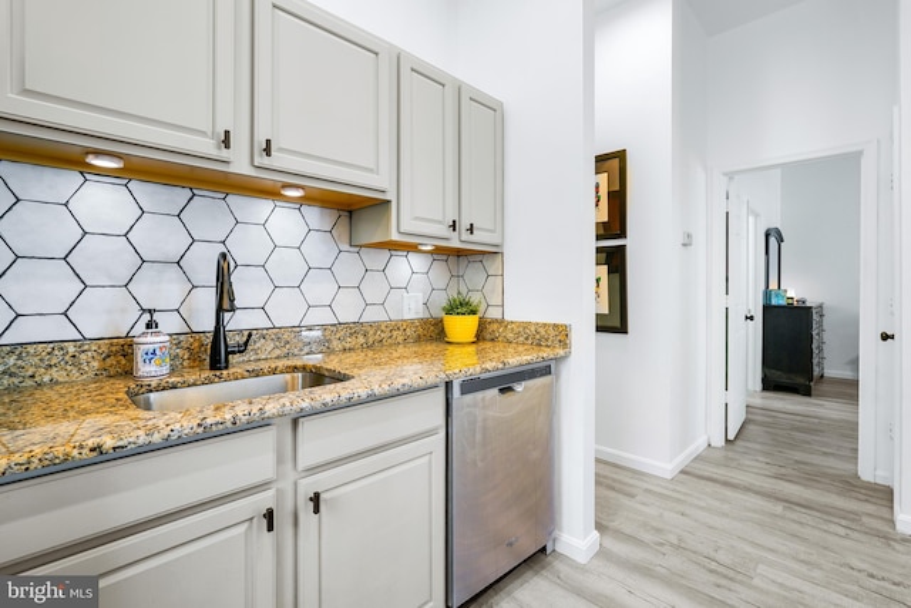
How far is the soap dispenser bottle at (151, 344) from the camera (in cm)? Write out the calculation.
Opposite edges: (150, 309), (150, 379)
True size ≈ 21.2 cm
Apparent size = 379 - 309 = 70 px
Focal length ≈ 430 px
Depth = focal length × true size / apparent size = 430 × 21.2 / 70 = 130.2 cm
